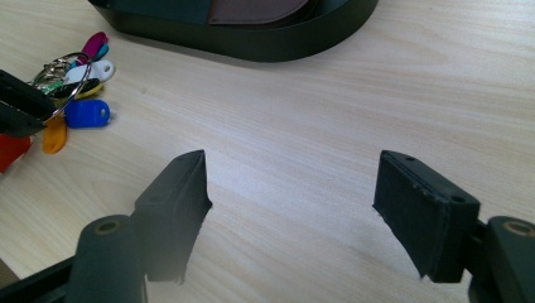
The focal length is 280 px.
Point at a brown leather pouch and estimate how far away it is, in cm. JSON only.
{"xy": [255, 14], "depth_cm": 19.1}
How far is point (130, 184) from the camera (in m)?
0.19
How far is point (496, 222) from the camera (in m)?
0.06
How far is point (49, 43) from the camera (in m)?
0.30
